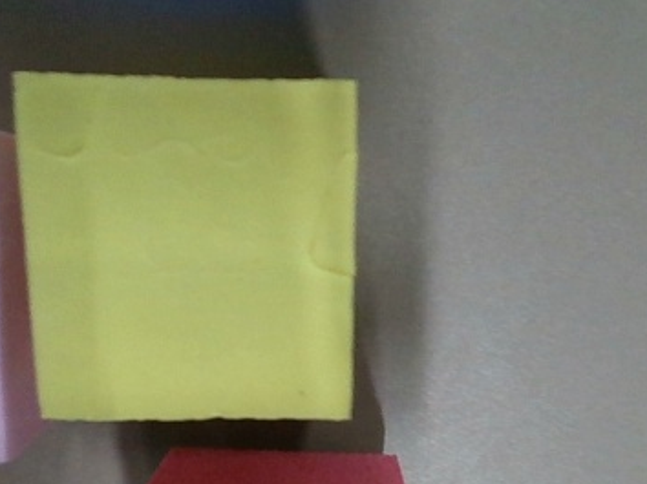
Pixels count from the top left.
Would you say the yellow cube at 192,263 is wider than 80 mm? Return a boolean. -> False
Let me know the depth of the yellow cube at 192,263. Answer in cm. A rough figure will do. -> Roughly 13 cm.
